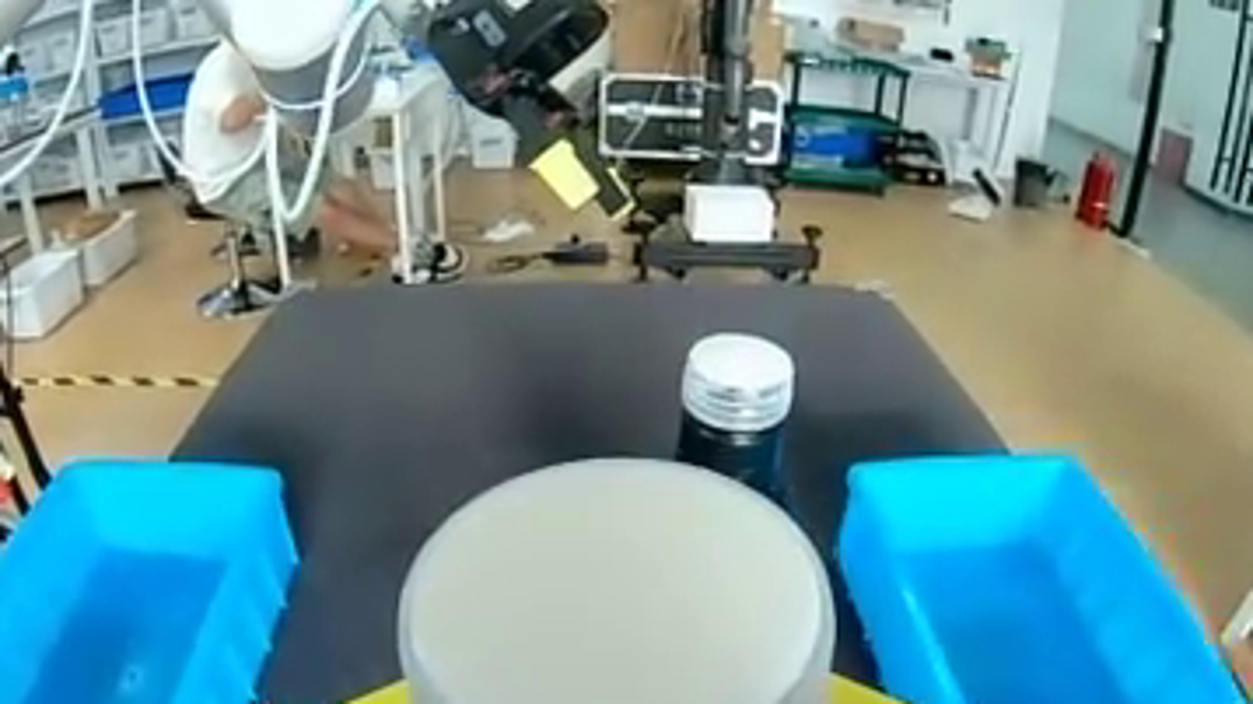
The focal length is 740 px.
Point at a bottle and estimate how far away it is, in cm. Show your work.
Pixel: (736, 369)
Edges: (683, 410), (784, 420)
Size in the image = sqrt((784 - 683)^2 + (420 - 410)^2) = 101 px
True size ≈ 3.7 cm
Distance from the camera = focal length * true size / size in the image = 740 * 3.7 / 101 = 27.1 cm
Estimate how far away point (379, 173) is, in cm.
307.8
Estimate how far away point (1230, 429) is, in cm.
200.4
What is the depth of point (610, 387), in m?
0.627
